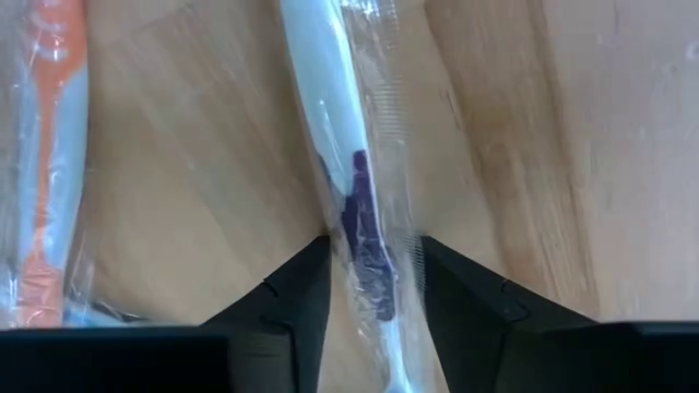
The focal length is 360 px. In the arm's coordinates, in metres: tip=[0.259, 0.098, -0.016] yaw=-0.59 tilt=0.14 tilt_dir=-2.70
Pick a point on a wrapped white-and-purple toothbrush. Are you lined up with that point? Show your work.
Wrapped white-and-purple toothbrush: pixel (348, 187)
Spot straight below the gripper: (382, 253)
Error right in the image ≈ -0.009 m
Error up in the image ≈ 0.026 m
Image right, in the arm's axes = (cos(yaw), sin(yaw)) = (cos(-0.59), sin(-0.59)) = (0.831, -0.556)
Image up, in the arm's axes = (-sin(yaw), cos(yaw)) = (0.556, 0.831)
Move = error right × image right + error up × image up = -0.009 × (0.831, -0.556) + 0.026 × (0.556, 0.831) = (0.007, 0.027) m
Target = tip + move = (0.259, 0.098) + (0.007, 0.027) = (0.266, 0.125) m
Length of the move = √(0.007² + 0.027²) = 0.028 m
Lined up (within 0.02 m)? 0.028 ≥ 0.02, so no
